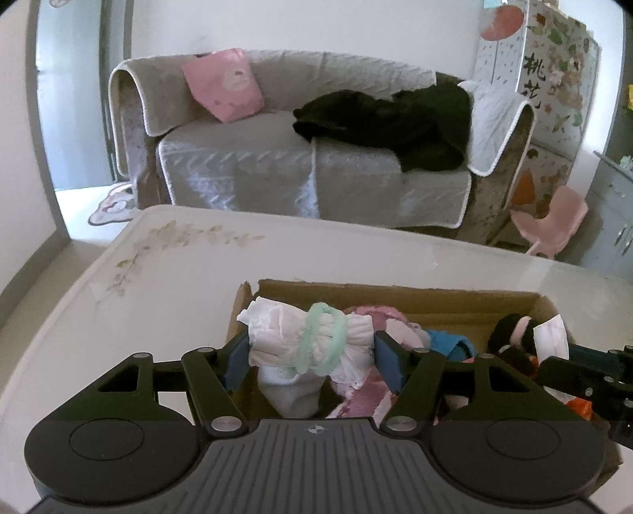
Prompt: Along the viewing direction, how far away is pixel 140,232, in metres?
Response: Roughly 0.373 m.

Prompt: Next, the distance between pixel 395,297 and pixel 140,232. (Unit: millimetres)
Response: Somewhere around 353 mm.

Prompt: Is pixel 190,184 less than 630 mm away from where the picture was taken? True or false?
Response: false

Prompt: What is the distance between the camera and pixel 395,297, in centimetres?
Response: 25.8 cm from the camera.

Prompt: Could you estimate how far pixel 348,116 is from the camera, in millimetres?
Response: It's about 954 mm away.

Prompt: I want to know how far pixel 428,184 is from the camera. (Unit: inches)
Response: Roughly 37.5 in.

